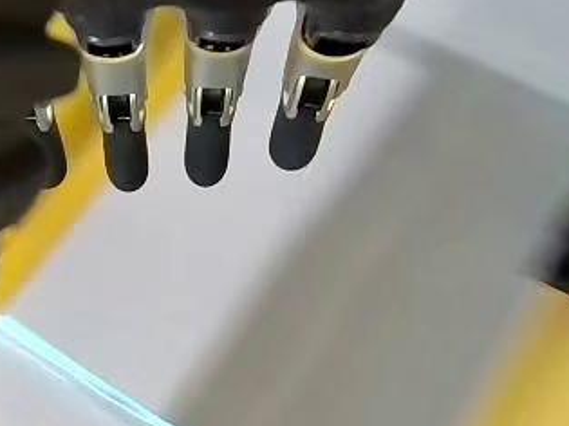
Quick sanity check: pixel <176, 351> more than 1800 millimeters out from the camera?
no
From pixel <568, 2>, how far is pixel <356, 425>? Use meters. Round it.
approx. 0.74 meters
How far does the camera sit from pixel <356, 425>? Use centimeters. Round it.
approx. 76 centimeters
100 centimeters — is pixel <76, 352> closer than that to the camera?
yes
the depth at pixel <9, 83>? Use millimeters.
approx. 66 millimeters
